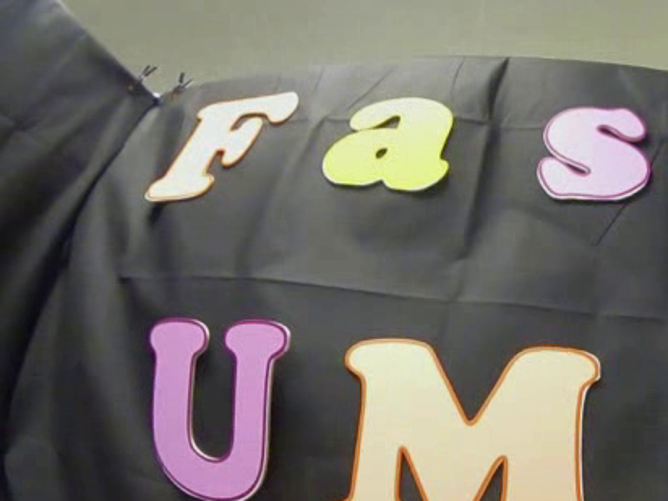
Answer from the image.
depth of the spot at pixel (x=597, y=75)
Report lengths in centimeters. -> 98.7 cm.
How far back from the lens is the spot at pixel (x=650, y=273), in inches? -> 27.6 in.
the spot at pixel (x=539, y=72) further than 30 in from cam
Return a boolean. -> True
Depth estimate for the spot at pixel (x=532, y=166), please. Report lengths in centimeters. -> 88.5 cm.
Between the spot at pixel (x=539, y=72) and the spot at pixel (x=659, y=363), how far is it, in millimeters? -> 770 mm.
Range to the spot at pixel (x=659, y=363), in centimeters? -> 61.9 cm.
